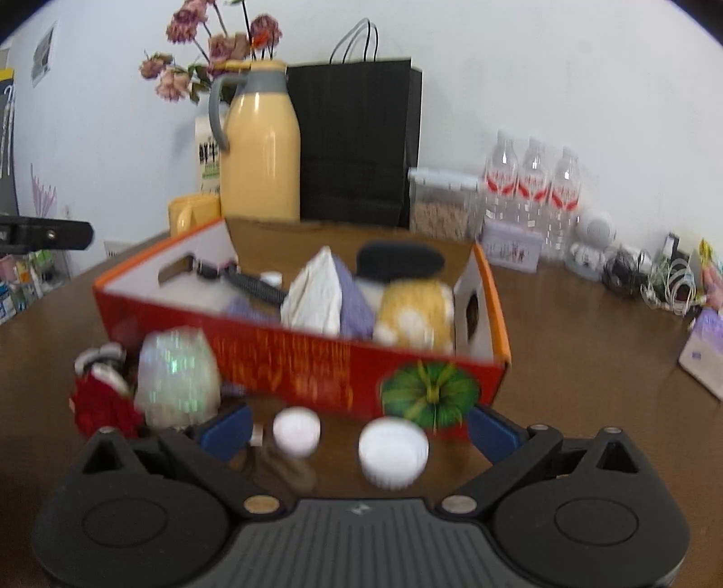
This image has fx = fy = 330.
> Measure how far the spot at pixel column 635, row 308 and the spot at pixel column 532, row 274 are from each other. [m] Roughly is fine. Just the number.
0.20
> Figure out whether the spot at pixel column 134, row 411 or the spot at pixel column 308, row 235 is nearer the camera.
spot at pixel column 134, row 411
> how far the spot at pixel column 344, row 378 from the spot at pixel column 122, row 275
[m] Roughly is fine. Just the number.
0.23
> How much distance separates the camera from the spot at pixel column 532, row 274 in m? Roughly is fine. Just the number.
0.49
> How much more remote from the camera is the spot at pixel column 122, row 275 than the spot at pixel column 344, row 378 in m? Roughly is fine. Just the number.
0.06
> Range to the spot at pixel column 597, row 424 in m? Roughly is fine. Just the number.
0.22
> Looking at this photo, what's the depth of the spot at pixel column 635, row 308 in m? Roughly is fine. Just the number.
0.43
